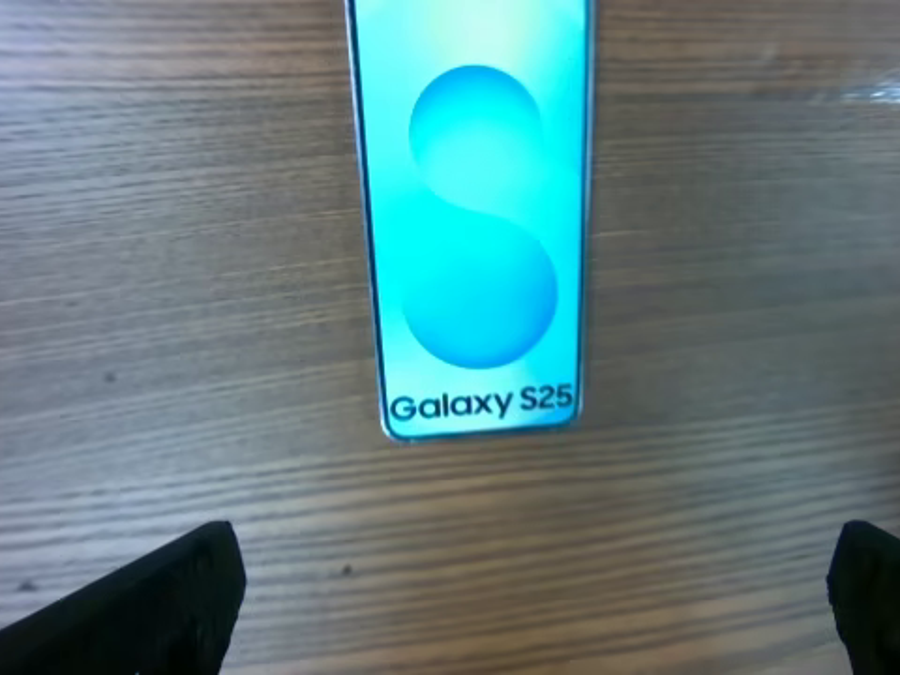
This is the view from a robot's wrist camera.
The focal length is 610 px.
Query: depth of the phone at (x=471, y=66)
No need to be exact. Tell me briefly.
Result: Roughly 17 cm from the viewpoint.
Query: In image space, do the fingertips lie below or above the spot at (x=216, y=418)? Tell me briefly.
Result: The fingertips appear below the spot at (x=216, y=418) in the 2D image.
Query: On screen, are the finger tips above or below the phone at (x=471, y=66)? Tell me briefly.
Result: In the 2D image, the finger tips are below the phone at (x=471, y=66).
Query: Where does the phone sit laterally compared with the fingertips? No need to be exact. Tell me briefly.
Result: That's 2 cm left.
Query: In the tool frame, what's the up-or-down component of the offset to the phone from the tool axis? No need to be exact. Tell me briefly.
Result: Just 7 cm up.
